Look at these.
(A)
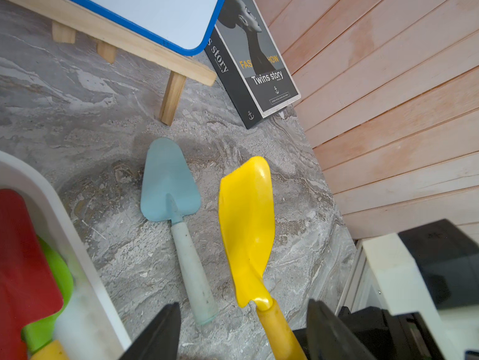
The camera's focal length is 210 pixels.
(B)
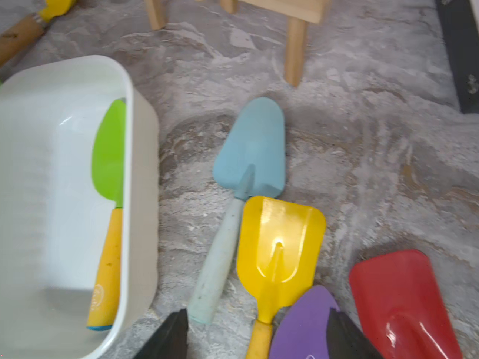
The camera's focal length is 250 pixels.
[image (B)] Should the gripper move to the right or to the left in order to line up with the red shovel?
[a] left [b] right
b
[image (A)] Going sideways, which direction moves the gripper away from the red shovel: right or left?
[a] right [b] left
a
